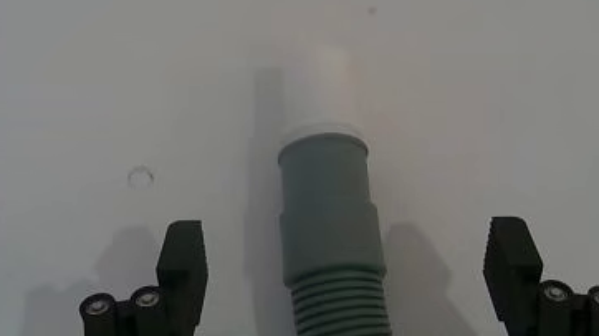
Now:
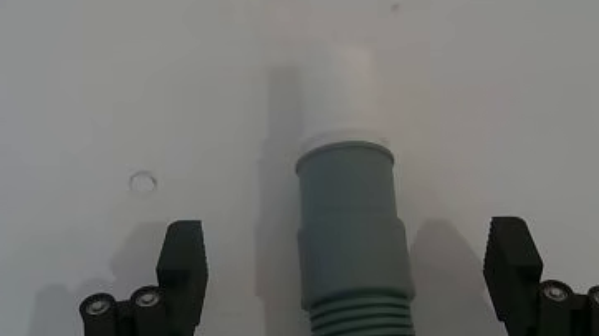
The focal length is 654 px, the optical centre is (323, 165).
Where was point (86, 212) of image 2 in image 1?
[78, 212]
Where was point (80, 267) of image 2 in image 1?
[72, 264]
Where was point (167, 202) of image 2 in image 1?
[156, 200]
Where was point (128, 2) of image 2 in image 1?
[116, 10]
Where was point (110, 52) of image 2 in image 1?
[99, 58]
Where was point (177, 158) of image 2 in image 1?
[165, 157]
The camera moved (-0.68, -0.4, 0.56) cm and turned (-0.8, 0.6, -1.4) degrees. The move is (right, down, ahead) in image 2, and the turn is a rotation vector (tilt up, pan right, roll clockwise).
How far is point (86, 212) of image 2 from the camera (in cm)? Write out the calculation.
In image 1: (78, 212)
Lens distortion: small
With the camera's turn undone = (78, 212) rotated by (0.8, -0.6, 1.4) degrees = (69, 197)
Parallax in x = 69 - 86 = -17 px
Pixels from centre = 69 - 323 = -254 px
Depth = (focal length * move right - pixels from centre * move ahead) / parallax = (654 * (-0.68) - (-254) * 0.56) / (-17) = (-444.72 - (-142.24)) / (-17) = -302.48 / (-17) = 17.8 cm
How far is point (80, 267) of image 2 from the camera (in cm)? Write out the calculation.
In image 1: (72, 264)
Lens distortion: small
With the camera's turn undone = (72, 264) rotated by (0.8, -0.6, 1.4) degrees = (62, 249)
Parallax in x = 62 - 80 = -18 px
Pixels from centre = 62 - 323 = -261 px
Depth = (focal length * move right - pixels from centre * move ahead) / parallax = (654 * (-0.68) - (-261) * 0.56) / (-18) = (-444.72 - (-146.16)) / (-18) = -298.56 / (-18) = 16.6 cm
